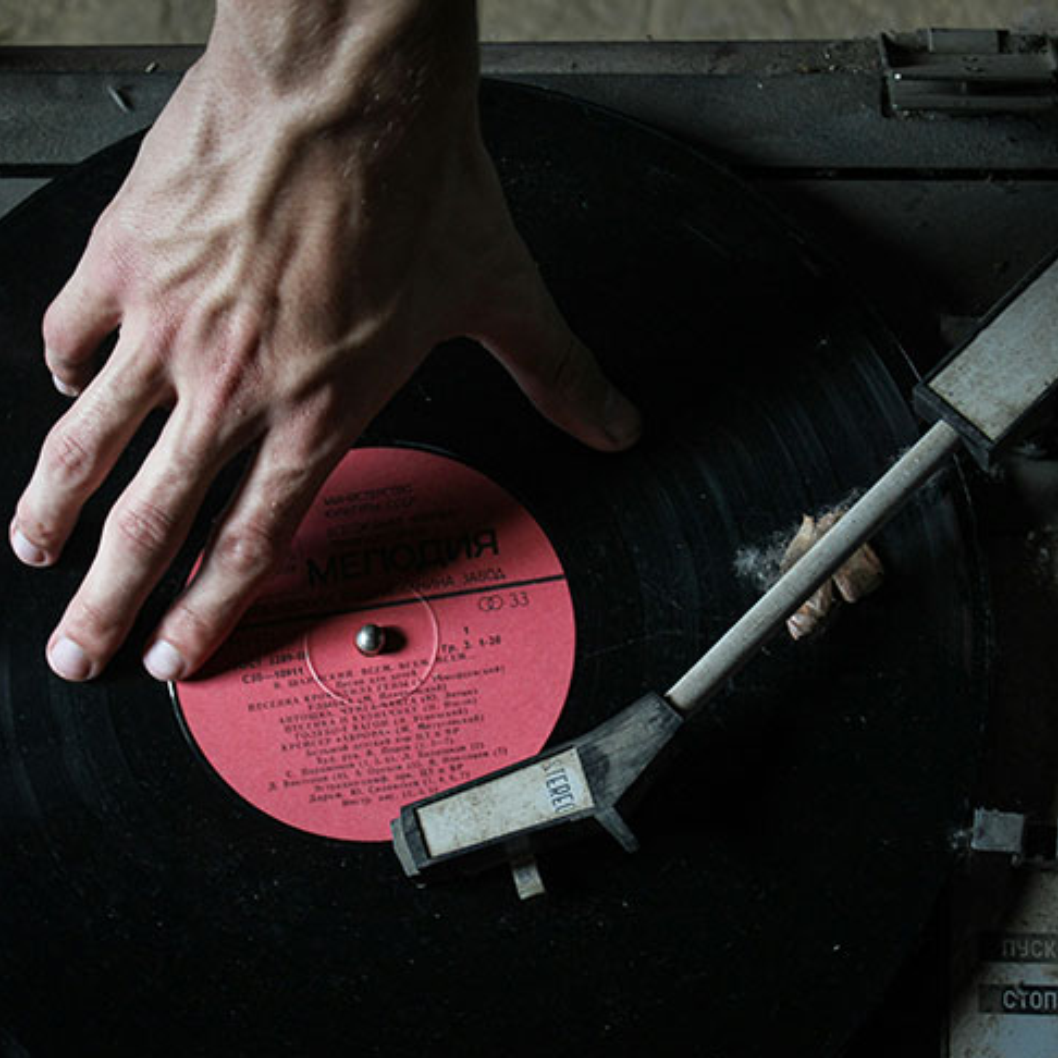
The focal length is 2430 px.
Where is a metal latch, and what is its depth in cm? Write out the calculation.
Position in the image: (967, 72)
Edges: (880, 68), (1054, 72)
Size in the image = sqrt((1054 - 880)^2 + (72 - 68)^2) = 174 px
True size ≈ 4.6 cm
Distance from the camera = focal length * true size / size in the image = 2430 * 4.6 / 174 = 64.2 cm
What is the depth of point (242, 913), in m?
0.570
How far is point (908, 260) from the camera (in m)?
0.630
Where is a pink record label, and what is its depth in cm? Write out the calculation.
Position in the image: (425, 667)
Edges: (247, 797), (521, 510)
Size in the image = sqrt((521 - 247)^2 + (797 - 510)^2) = 397 px
True size ≈ 9.8 cm
Distance from the camera = focal length * true size / size in the image = 2430 * 9.8 / 397 = 60.0 cm
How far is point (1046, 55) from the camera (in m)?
0.633
